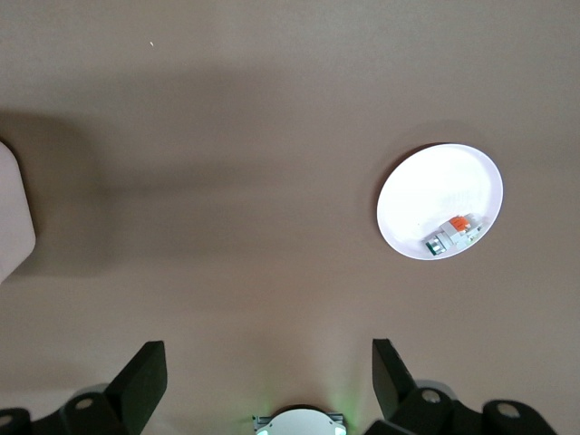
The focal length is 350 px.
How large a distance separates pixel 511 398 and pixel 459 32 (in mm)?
728

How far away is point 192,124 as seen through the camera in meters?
0.472

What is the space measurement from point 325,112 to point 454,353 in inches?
20.64

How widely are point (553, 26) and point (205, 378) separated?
30.67 inches

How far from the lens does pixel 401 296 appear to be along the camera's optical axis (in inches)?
23.93

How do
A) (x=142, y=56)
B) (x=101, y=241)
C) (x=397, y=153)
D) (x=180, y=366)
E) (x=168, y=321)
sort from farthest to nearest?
1. (x=180, y=366)
2. (x=168, y=321)
3. (x=101, y=241)
4. (x=397, y=153)
5. (x=142, y=56)

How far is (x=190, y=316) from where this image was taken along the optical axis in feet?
2.008

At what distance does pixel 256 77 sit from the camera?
0.450 meters

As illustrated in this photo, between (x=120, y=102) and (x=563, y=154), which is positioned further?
(x=563, y=154)

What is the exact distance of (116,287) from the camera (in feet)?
1.905

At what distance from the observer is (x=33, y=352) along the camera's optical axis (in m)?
0.637

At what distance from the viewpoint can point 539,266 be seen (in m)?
0.590

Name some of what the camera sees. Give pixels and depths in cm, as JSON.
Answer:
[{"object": "pale plate", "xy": [421, 194], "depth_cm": 52.0}]

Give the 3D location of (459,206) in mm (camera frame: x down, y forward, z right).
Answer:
(-19, 532, 256)

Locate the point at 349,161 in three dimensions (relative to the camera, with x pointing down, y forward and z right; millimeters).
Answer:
(-82, 501, 82)

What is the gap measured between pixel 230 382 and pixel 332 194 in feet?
1.422

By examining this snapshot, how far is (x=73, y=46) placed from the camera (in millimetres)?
427

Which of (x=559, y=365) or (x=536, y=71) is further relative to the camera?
(x=559, y=365)
